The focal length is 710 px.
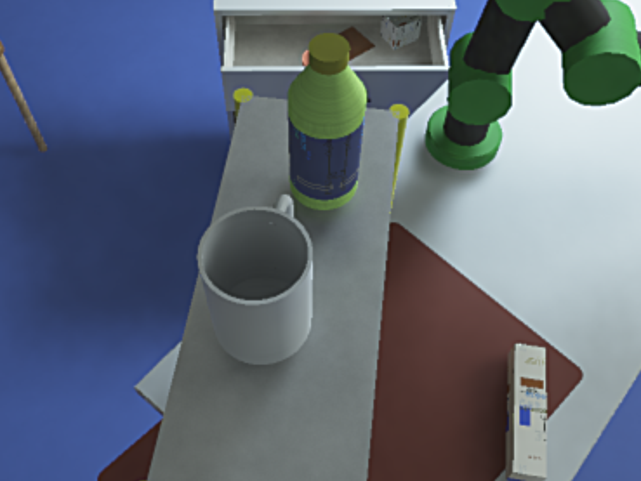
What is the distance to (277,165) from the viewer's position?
65.9 cm

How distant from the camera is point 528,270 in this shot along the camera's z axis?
1.124 metres

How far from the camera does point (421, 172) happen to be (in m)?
1.224

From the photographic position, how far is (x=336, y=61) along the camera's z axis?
507 millimetres

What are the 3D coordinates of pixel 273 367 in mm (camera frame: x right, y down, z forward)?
(-37, 99, 552)

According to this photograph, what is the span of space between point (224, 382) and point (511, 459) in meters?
0.535

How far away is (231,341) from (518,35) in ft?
2.276

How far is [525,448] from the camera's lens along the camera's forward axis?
93.1cm

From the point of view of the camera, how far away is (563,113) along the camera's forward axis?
1304 millimetres

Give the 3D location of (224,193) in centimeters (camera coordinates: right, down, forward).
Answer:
(-8.7, -4.2, 64.1)

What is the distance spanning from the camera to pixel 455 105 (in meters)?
1.112

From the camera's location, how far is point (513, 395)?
97.5 cm

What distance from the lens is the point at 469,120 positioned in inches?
44.74

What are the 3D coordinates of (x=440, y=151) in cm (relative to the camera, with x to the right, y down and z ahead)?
(20.4, -15.1, 121.2)
